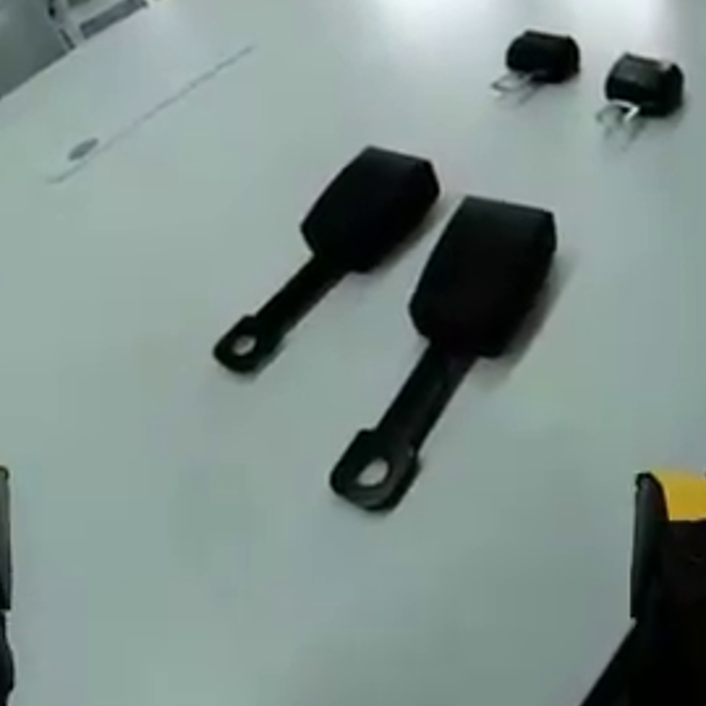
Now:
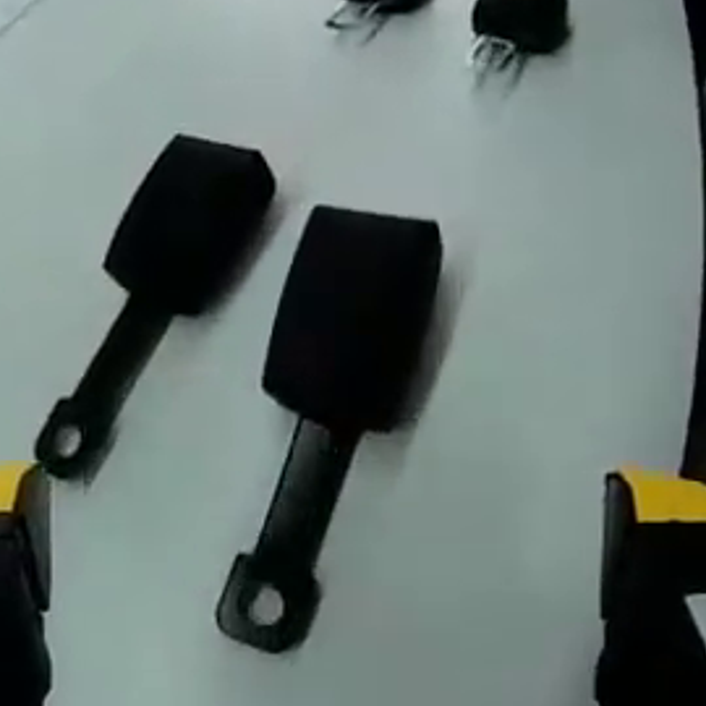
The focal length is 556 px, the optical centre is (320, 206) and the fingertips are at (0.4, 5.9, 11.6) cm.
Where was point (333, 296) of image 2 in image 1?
[469, 256]
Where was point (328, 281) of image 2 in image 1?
[467, 245]
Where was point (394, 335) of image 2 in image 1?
[512, 287]
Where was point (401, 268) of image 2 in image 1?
[524, 242]
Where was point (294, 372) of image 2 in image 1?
[431, 306]
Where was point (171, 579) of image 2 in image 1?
[297, 449]
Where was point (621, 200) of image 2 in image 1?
[704, 225]
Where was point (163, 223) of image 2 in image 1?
[349, 205]
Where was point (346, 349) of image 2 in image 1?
[474, 289]
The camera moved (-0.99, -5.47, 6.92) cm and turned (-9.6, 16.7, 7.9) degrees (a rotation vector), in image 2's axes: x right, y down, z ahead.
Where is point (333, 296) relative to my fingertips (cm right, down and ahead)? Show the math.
In image 1: (469, 256)
Lens distortion: small
With the camera's turn undone = (469, 256) rotated by (9.6, -16.7, -7.9) degrees = (303, 153)
Disparity in y = 153 - 296 = -143 px
Pixels from centre = 153 - 206 = -53 px
Depth = (focal length · move down - pixels from centre · move ahead) / disparity = (556 · (-5.47) - (-53) · 6.92) / (-143) = (-3041.32 - (-366.76)) / (-143) = -2674.56 / (-143) = 18.7 cm
Right of the camera = (x - centre x) · depth / focal length = (333 - 320) · 18.7 / 556 = 0.4 cm
Down from the camera = (y - centre y) · depth / focal length = (296 - 206) · 18.7 / 556 = 3.0 cm
From the fingertips = (right, down, depth) - fingertips = (0.4, 3.0, 18.7) - (0.4, 5.9, 11.6) = (0.0, -2.9, 7.1) cm
If I closed now, would that point be between the fingertips? no
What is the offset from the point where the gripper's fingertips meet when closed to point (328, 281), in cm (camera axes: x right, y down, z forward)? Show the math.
In image 1: (467, 245)
Lens distortion: small
With the camera's turn undone = (467, 245) rotated by (9.6, -16.7, -7.9) degrees = (299, 143)
Disparity in y = 143 - 281 = -138 px
Pixels from centre = 143 - 206 = -63 px
Depth = (focal length · move down - pixels from centre · move ahead) / disparity = (556 · (-5.47) - (-63) · 6.92) / (-138) = (-3041.32 - (-435.96)) / (-138) = -2605.36 / (-138) = 18.9 cm
Right of the camera = (x - centre x) · depth / focal length = (328 - 320) · 18.9 / 556 = 0.3 cm
Down from the camera = (y - centre y) · depth / focal length = (281 - 206) · 18.9 / 556 = 2.5 cm
From the fingertips = (right, down, depth) - fingertips = (0.3, 2.5, 18.9) - (0.4, 5.9, 11.6) = (-0.1, -3.4, 7.3) cm
If I closed now, would that point be between the fingertips? no
